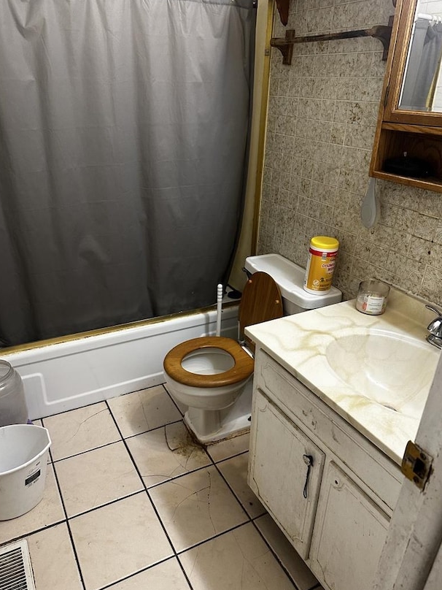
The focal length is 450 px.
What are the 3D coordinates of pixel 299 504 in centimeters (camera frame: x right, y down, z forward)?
(23, 62, 134)

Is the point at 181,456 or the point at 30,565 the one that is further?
the point at 181,456

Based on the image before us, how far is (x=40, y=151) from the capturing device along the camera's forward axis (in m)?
1.73

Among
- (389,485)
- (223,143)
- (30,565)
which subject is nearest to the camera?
(389,485)

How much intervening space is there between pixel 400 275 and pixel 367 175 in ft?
1.21

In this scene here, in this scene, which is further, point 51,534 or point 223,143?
point 223,143

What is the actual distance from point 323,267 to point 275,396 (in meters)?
0.58

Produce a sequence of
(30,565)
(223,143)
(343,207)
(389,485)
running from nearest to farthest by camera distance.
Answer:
(389,485)
(30,565)
(343,207)
(223,143)

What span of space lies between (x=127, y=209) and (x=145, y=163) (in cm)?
21

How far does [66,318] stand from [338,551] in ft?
4.70

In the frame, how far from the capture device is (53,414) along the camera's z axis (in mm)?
2106

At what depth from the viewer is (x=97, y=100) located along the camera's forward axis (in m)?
1.76

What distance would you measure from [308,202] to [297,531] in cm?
124

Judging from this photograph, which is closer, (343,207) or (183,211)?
(343,207)

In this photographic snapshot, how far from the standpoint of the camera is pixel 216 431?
2003 mm

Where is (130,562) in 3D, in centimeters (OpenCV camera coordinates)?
(-30, 88, 149)

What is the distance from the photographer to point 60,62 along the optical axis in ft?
5.43

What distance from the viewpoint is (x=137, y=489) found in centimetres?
176

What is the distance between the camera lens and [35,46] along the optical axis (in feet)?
5.26

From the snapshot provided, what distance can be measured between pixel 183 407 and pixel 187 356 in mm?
298

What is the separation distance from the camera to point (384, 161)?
4.70 feet

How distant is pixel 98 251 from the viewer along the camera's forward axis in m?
1.98

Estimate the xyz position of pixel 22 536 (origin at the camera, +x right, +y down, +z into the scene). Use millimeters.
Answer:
(-685, 834, 1560)
